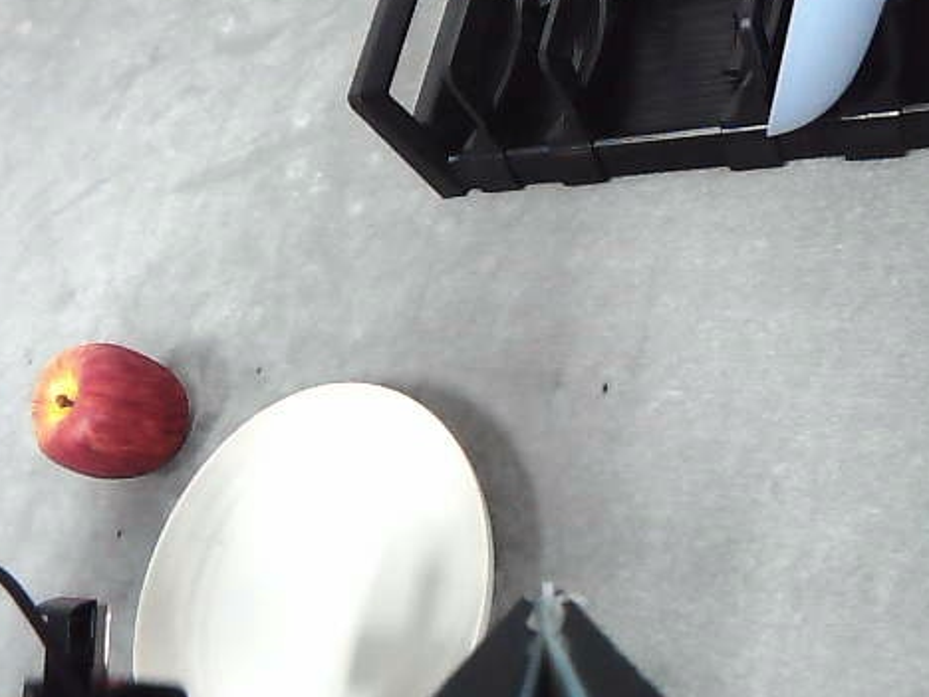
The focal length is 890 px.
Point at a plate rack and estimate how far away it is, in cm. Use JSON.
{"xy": [503, 110], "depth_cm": 43.8}
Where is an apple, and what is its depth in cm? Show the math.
Location: (110, 410)
Opposite edges: (112, 344), (112, 477)
Apparent span = 477 - 344 = 133 px
Actual span ~ 7.1 cm
Depth = focal length * actual span / apparent span = 890 * 7.1 / 133 = 47.5 cm
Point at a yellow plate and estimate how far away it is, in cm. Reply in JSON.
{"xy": [312, 568], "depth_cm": 43.3}
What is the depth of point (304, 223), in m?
0.521
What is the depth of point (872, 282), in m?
0.351
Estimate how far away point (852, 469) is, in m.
0.331
